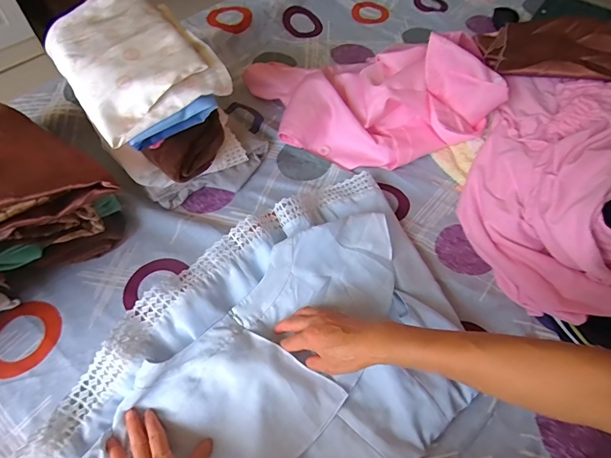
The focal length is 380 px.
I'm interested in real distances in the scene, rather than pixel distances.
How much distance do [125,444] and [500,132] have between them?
669 millimetres

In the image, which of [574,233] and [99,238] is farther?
[99,238]

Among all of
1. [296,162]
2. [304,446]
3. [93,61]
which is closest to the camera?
[304,446]

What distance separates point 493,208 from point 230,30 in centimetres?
61.4

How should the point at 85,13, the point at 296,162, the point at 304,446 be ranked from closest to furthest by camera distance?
the point at 304,446, the point at 85,13, the point at 296,162

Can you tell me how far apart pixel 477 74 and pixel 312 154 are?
0.938 feet

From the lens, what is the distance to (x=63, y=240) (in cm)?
47.6

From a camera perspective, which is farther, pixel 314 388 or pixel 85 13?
pixel 85 13

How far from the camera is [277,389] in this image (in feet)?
1.415

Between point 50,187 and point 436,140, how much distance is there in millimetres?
587

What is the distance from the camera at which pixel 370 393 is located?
17.39 inches

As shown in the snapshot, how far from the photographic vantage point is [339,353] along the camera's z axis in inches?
15.64

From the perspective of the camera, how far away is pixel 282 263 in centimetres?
51.7

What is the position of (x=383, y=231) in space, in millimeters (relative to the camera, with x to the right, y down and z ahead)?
(112, 4, 541)

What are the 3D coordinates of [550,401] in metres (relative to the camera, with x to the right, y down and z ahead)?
(0.201, 0.142, 0.309)

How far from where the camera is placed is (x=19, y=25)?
1.222 metres

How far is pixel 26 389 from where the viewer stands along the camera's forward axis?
44.2 centimetres

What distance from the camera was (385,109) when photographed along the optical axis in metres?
0.626

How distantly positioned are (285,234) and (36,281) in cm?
34.4

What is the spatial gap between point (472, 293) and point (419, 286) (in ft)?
0.280

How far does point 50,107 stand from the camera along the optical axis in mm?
621

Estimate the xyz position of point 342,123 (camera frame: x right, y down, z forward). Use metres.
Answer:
(0.065, -0.185, 0.655)

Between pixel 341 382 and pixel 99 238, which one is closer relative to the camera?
pixel 341 382
